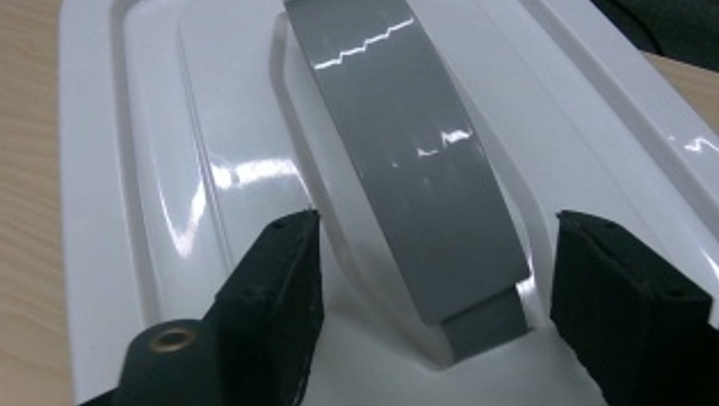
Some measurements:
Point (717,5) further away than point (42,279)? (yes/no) yes
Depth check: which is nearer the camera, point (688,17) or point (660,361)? point (660,361)
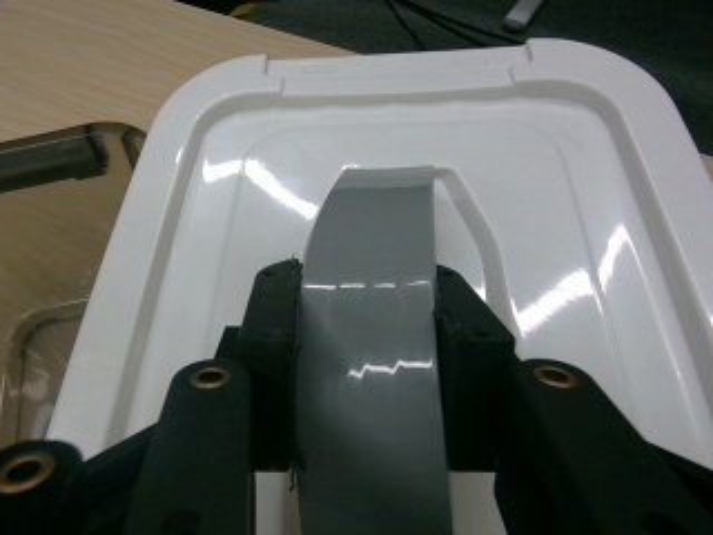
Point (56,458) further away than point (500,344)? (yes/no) no
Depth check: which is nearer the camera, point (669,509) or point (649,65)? point (669,509)
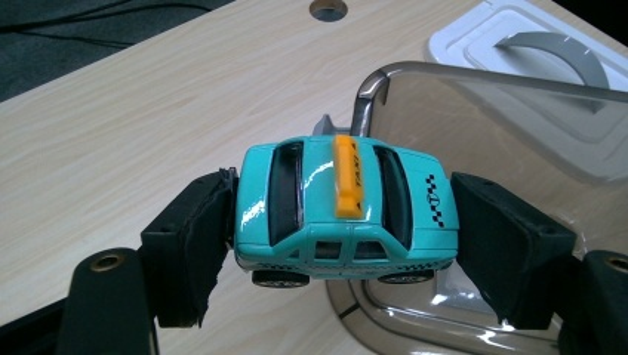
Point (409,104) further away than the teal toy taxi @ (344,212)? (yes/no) yes
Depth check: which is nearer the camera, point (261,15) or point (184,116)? point (184,116)
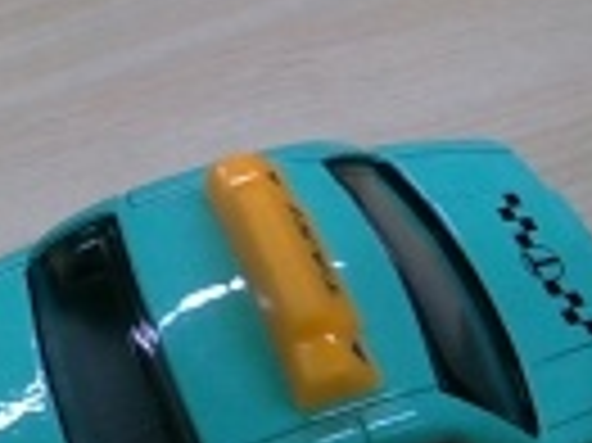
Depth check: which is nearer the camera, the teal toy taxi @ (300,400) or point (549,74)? the teal toy taxi @ (300,400)
